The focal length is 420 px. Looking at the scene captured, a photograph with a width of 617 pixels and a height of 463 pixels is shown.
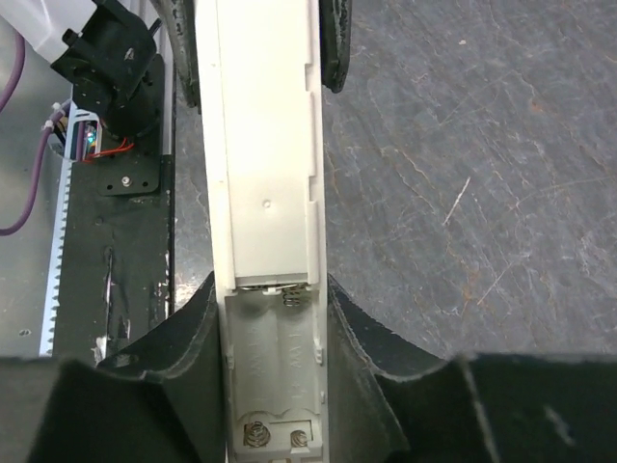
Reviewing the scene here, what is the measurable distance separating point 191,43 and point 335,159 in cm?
39.4

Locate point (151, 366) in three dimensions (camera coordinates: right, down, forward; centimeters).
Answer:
(-2.6, 2.3, 6.8)

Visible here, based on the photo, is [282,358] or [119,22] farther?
[119,22]

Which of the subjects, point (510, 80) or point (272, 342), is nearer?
point (272, 342)

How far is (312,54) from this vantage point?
0.309 feet

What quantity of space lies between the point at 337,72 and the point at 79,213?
1.395ft

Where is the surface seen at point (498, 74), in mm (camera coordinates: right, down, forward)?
(238, -197, 537)

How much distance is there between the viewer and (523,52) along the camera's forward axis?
21.71 inches

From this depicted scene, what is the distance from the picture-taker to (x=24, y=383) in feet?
0.103

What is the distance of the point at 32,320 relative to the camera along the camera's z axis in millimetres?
403

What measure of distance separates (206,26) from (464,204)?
426 mm

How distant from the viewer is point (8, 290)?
0.413m

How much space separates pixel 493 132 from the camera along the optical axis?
505mm

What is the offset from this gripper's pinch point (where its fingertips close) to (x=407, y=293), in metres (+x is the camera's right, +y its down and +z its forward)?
(0.111, 0.046, 0.282)

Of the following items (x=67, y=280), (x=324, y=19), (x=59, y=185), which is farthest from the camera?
(x=59, y=185)

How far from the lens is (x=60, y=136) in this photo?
1.587ft

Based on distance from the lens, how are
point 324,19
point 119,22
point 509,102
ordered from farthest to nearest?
point 509,102 > point 119,22 > point 324,19

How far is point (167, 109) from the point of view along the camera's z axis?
1.647 feet

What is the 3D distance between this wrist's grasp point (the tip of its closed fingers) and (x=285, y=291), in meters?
0.042

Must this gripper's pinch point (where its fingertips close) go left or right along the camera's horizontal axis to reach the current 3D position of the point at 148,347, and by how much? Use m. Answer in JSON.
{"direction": "left", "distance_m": 0.020}

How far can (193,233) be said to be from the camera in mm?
446

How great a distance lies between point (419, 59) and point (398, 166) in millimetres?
162

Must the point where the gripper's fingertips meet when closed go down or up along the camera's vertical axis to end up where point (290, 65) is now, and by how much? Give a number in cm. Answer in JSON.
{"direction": "up", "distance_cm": 5.5}

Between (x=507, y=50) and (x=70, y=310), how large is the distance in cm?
60.6

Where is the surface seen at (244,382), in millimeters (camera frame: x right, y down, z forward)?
(-18, 43, 116)

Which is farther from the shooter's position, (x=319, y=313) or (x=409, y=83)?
(x=409, y=83)

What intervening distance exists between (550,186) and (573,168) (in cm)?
3.8
